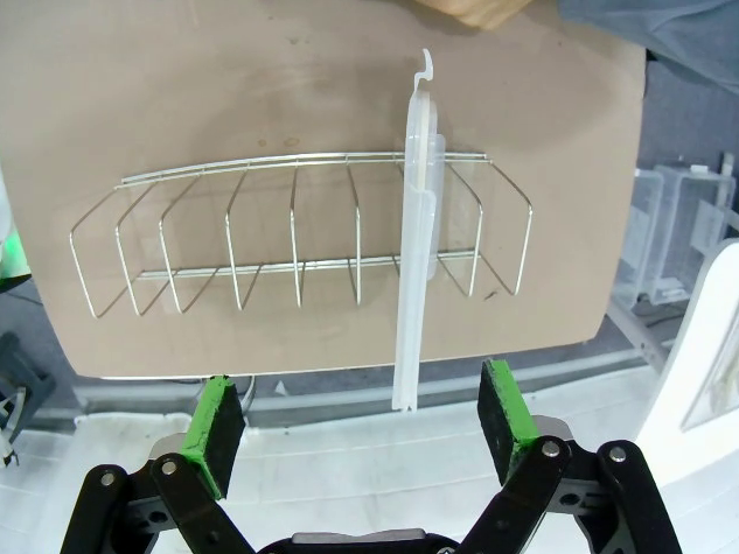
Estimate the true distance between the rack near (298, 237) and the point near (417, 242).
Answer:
17.3 cm
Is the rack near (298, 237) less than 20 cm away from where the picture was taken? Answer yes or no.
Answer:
no
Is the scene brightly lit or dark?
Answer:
Brightly lit
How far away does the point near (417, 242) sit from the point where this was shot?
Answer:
19.1 cm
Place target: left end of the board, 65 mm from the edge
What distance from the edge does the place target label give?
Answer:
65 mm
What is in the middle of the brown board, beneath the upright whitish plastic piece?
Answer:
A metal wire rack
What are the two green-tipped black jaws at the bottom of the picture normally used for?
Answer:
Gripping and picking up objects
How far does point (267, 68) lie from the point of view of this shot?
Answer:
28.4 cm
